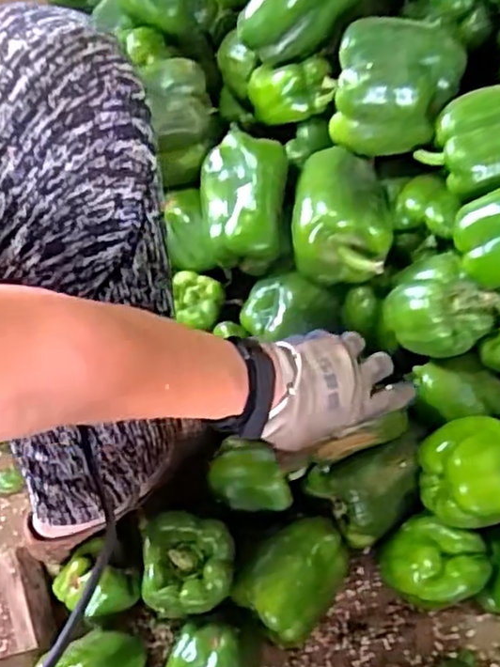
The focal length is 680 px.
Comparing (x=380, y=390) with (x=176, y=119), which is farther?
(x=176, y=119)

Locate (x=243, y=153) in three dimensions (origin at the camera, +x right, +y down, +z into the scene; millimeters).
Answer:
(-7, -159, 648)

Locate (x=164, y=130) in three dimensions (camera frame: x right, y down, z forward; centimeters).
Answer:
(-8.4, -19.0, 68.0)

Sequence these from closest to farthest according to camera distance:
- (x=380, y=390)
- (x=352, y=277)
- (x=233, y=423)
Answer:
(x=233, y=423) → (x=380, y=390) → (x=352, y=277)

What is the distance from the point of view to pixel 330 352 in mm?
543

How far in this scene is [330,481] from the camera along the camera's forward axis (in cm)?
60.5

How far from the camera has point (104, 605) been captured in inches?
23.12

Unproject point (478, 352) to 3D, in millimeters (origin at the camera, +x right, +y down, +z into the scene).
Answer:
(207, 21, 631)

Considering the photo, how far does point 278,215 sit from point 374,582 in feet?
1.195

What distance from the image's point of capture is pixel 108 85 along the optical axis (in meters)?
0.345

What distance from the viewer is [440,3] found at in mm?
692

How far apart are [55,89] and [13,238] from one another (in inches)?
2.82

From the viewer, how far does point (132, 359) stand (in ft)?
1.068

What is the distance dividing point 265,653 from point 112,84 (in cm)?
51.1

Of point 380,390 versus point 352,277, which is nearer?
point 380,390

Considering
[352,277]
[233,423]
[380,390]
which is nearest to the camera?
[233,423]

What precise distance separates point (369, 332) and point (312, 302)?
63 mm

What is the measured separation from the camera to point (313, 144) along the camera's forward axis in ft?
2.303

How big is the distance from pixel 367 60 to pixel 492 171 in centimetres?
14.6

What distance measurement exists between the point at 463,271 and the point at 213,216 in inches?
9.14

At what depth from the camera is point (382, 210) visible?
0.640m

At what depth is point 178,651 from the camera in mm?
572
